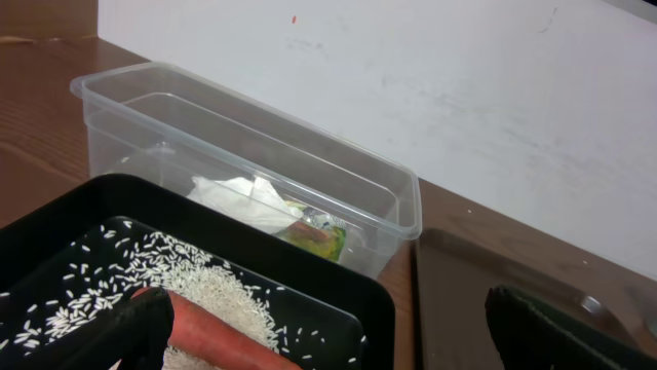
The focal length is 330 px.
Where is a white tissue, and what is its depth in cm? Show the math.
Position in the image: (247, 199)
Edge pixels: (199, 177), (297, 220)
Span in pixels = √((297 - 199)² + (220 - 177)²) = 107 px
Physical span ≈ 9.7 cm
Depth = focal length × physical span / span in pixels = 330 × 9.7 / 107 = 29.9 cm
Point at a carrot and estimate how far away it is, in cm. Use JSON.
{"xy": [203, 337], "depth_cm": 21.2}
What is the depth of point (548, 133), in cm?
54.8
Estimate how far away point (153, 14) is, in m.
0.583
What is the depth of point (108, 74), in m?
0.303
